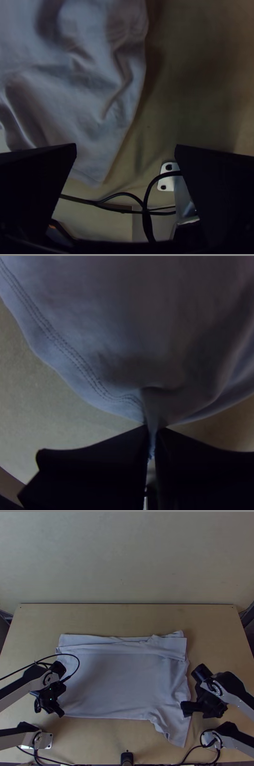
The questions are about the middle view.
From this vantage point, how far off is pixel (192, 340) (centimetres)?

From the viewpoint of this photo, pixel (192, 340) is 8.7 centimetres away.

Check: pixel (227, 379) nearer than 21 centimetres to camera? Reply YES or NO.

YES.

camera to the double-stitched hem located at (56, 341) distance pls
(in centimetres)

The double-stitched hem located at (56, 341) sits 8.8 centimetres from the camera.

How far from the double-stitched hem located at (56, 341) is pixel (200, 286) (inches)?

As the crow flies, pixel (200, 286) to the double-stitched hem located at (56, 341) is 3.4 inches.

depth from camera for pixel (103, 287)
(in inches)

The z-distance from the camera to pixel (103, 287) is 2.9 inches.

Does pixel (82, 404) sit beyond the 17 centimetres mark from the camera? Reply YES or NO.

NO.

